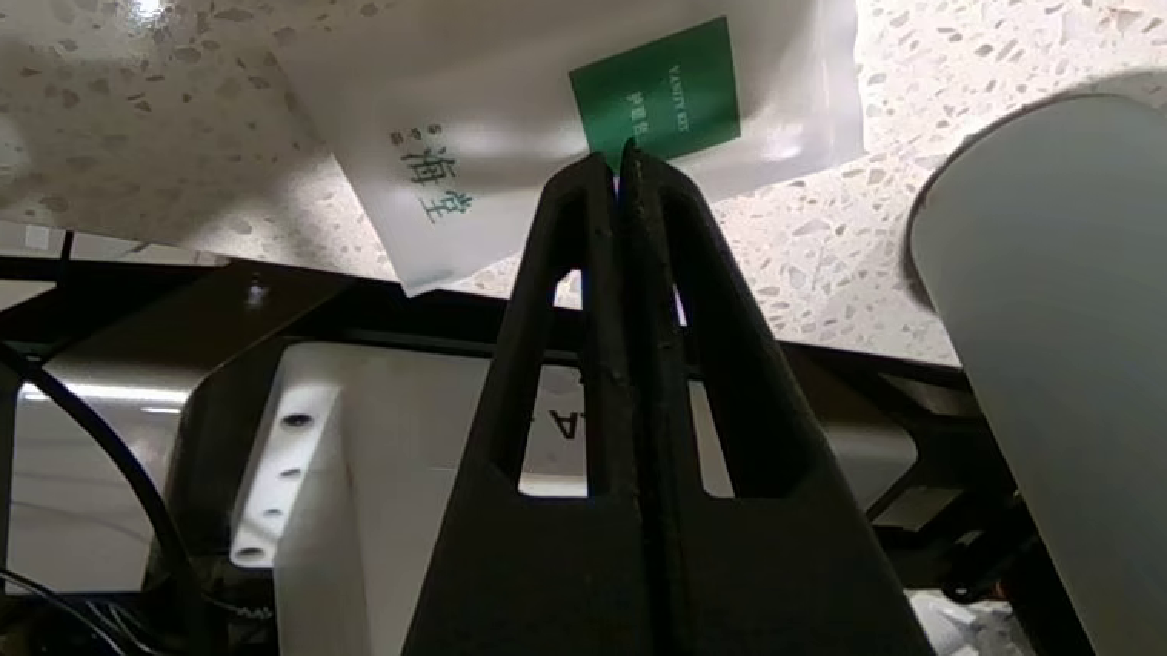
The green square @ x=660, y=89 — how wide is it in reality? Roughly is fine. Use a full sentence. Side to side, the width of the green square @ x=660, y=89 is about 3 centimetres.
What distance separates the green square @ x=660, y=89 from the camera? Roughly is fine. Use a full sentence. The distance from the camera to the green square @ x=660, y=89 is 18 centimetres.
